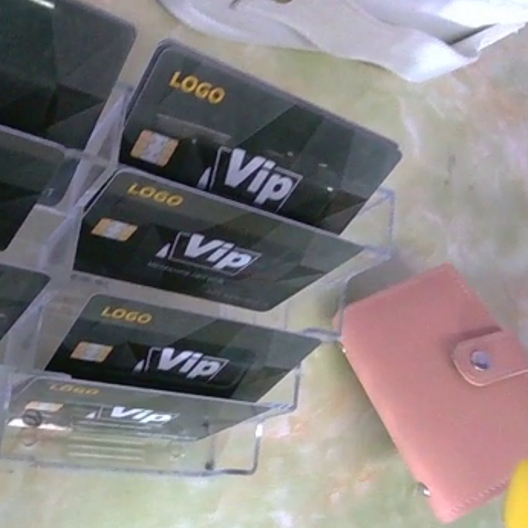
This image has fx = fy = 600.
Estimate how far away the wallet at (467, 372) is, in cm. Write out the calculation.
Actual span ≈ 8.0 cm
Endpoints: (383, 423), (520, 341)
Span in pixels = sqrt((520 - 383)^2 + (423 - 341)^2) = 160 px
Depth = focal length * actual span / span in pixels = 600 * 8.0 / 160 = 30.0 cm
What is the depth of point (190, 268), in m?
0.195
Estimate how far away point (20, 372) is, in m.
0.174
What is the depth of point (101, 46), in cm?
14.3
